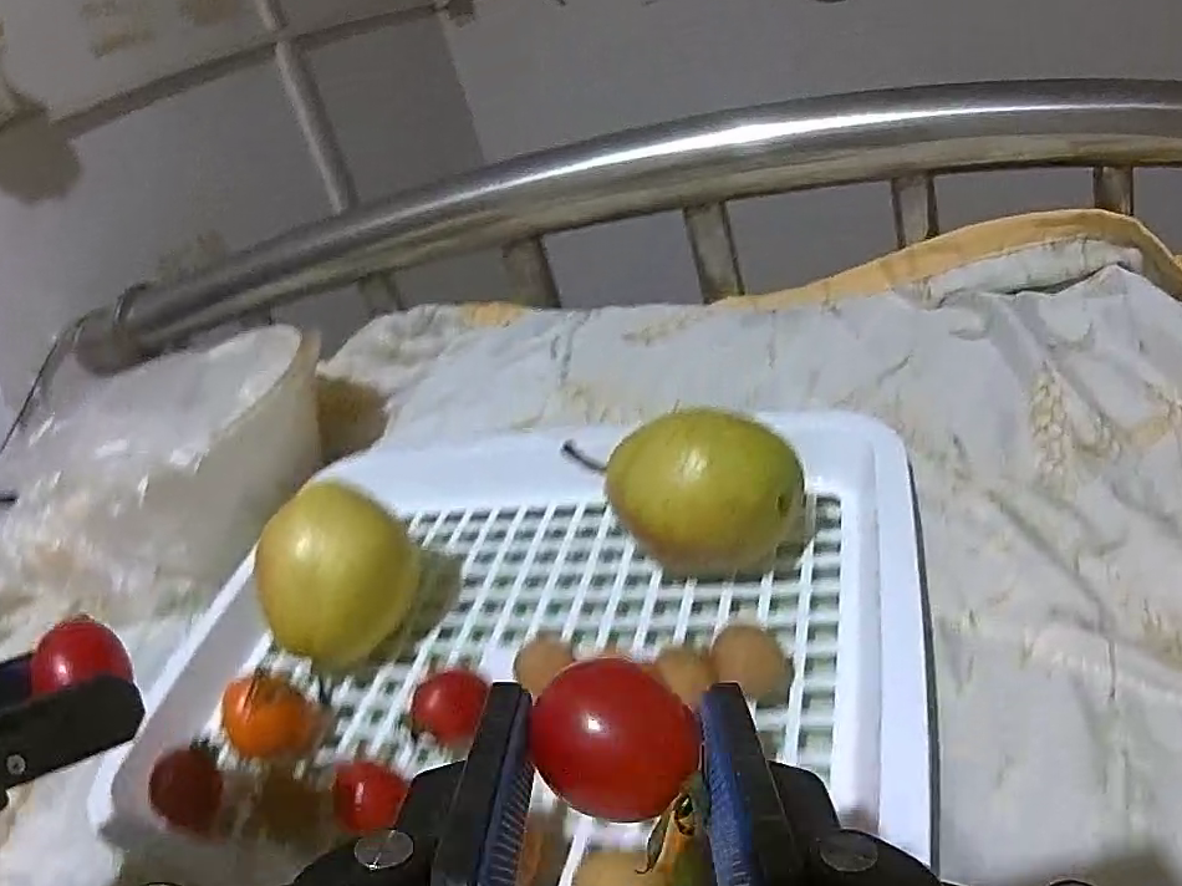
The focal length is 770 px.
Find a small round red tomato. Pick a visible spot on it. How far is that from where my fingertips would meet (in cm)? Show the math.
Where the fingertips would meet: at (610, 721), depth ≈ 12.9 cm
Small round red tomato: at (615, 742), depth ≈ 10.6 cm
Forward = object depth − fingertip depth = 10.6 − 12.9 = -2.3 cm
Right of the fingertips ≈ 0.0 cm
Down from the fingertips ≈ -0.3 cm
Straight-line distance = √(forward² + right² + down²) = √((-2.3)² + 0.0² + (-0.3)²) = 2.3 cm
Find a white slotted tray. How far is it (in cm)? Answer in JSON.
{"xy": [511, 523], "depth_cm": 37.3}
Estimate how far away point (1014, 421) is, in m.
0.324
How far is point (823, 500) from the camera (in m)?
0.327
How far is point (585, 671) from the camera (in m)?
0.114
